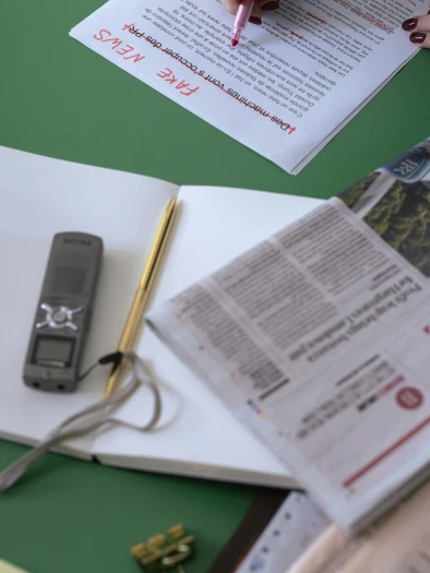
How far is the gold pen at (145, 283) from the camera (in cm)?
67.0
